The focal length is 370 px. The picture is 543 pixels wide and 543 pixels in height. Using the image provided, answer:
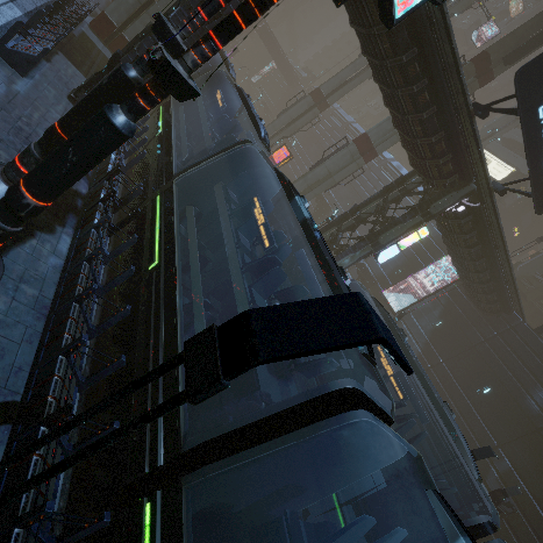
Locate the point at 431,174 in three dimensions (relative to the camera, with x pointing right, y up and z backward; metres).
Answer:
(7.81, 4.79, -18.24)

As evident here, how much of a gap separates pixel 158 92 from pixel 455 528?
648 cm

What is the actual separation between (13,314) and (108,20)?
19.0 metres

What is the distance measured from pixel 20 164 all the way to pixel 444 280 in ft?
101

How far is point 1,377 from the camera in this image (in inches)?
232

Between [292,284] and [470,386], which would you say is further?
[470,386]

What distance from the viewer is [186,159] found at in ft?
45.8

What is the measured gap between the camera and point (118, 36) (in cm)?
1917

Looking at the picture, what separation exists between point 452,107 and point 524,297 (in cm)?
3120

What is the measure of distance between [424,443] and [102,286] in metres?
25.1

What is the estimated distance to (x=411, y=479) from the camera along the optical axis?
10.1 m

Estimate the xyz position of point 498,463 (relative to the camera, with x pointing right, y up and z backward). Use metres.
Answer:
(13.35, -11.22, -23.39)

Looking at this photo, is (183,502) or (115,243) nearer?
(183,502)

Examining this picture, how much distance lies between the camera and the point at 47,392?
5.73 m

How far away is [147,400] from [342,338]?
17.9 ft

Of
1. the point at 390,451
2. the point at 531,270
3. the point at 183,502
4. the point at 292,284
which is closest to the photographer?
the point at 183,502

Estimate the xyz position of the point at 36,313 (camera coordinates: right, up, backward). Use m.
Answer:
(-4.53, -0.78, -7.05)

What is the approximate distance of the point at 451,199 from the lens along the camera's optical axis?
64.2 ft

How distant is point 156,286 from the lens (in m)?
8.46

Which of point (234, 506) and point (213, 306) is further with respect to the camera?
point (213, 306)

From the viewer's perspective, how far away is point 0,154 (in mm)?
8329

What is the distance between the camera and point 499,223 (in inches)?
777

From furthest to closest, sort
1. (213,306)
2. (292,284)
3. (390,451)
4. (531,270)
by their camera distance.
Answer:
1. (531,270)
2. (292,284)
3. (213,306)
4. (390,451)
